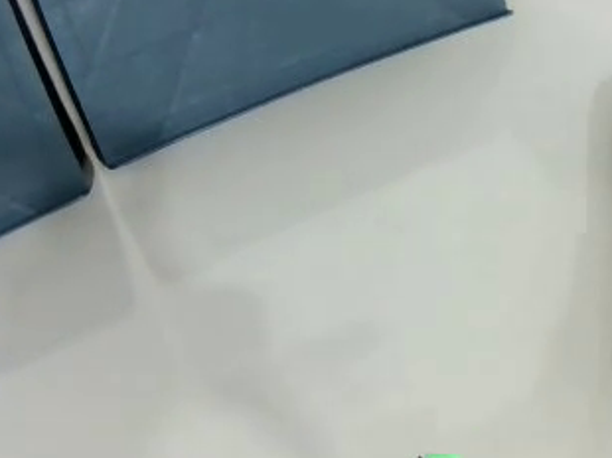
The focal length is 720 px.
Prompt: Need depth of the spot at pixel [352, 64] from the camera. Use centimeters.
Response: 33.0cm

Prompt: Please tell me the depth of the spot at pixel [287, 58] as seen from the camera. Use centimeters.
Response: 32.1cm

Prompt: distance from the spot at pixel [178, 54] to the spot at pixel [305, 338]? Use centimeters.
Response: 17.1cm

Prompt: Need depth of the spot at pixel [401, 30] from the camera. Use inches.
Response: 13.1in

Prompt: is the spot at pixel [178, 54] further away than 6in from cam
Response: yes

